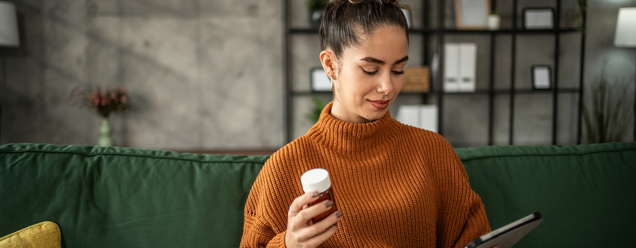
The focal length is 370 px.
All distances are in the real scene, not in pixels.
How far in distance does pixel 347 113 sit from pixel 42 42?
3.03m

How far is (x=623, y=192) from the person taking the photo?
1.20 metres

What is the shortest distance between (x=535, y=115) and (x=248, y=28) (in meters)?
2.65

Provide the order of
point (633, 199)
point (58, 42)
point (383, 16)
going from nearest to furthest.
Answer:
1. point (383, 16)
2. point (633, 199)
3. point (58, 42)

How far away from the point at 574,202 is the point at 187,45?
2807mm

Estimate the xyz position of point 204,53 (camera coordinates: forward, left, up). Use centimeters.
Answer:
(307, 95, 59)

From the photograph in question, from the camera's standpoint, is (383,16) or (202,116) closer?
(383,16)

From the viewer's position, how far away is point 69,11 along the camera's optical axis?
2936 mm

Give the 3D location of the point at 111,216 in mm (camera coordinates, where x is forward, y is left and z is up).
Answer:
(1054, 590, -264)

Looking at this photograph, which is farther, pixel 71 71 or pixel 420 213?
pixel 71 71

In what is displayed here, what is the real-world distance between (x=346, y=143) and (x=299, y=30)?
2.03 m

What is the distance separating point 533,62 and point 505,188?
2.53 metres

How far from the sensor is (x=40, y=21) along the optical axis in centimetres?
291

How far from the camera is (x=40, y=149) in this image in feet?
3.64

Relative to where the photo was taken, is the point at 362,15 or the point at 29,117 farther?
the point at 29,117

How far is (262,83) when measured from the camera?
3.13 m

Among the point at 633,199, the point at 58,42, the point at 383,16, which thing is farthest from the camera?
the point at 58,42

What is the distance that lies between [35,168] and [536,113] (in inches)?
141

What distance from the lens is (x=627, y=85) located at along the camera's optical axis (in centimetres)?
312

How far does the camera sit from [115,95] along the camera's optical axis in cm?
283

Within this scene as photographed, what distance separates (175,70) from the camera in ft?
10.0

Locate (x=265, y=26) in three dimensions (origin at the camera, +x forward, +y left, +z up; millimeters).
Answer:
(3096, 443, 816)

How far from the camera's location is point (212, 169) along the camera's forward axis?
115cm
